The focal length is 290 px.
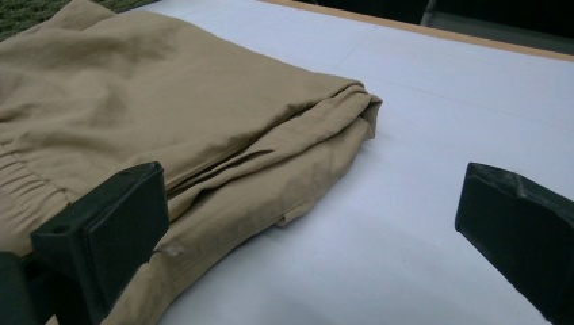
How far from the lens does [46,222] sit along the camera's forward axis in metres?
0.057

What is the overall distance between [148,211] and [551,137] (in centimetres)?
28.8

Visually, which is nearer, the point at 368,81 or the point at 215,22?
the point at 368,81

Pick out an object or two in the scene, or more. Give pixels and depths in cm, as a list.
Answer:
- cloth (205, 136): 17.1 cm

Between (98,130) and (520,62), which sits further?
(520,62)

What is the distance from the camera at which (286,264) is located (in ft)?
0.477

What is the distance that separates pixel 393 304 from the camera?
0.133 meters

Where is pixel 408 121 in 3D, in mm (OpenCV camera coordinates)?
(99, -34, 237)

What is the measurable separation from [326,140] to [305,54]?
17.6 centimetres

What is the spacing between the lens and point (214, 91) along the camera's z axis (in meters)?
0.227

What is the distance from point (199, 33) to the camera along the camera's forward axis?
11.20 inches

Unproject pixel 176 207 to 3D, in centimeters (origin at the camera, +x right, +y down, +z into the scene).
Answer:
(-5.1, 2.1, 13.8)

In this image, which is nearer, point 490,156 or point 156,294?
point 156,294

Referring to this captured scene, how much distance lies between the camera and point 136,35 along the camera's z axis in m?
0.255

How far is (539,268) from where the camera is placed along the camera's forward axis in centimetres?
6.5

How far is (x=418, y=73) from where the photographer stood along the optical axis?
0.297 m

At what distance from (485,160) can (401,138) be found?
0.191 feet

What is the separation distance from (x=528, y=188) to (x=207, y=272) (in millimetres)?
128
